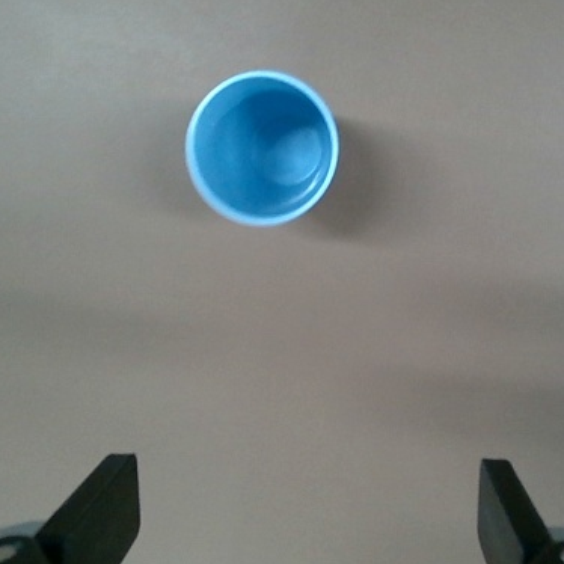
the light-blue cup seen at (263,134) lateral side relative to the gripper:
left
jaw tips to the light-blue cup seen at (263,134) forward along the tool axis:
25 cm
